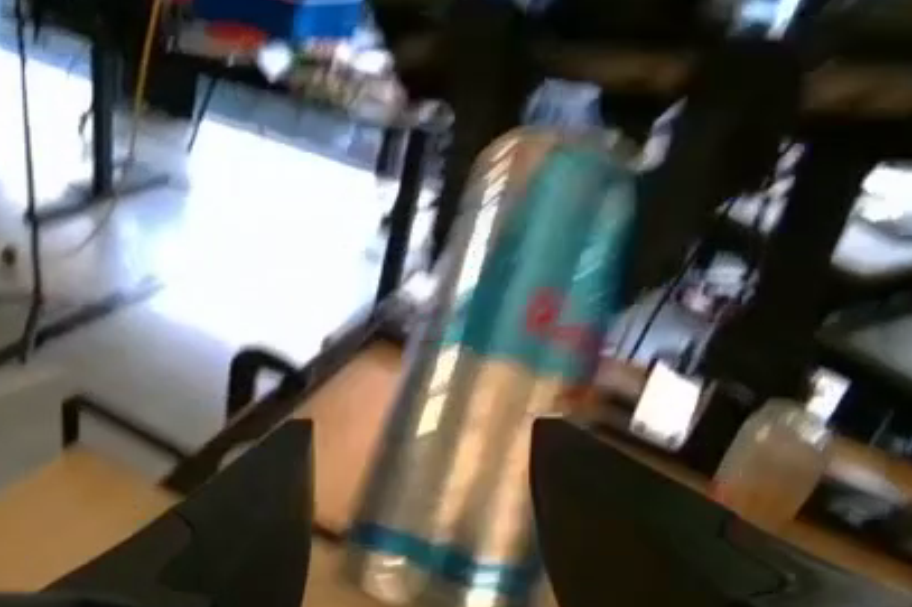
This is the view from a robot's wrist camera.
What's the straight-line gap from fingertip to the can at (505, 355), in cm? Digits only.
7.5
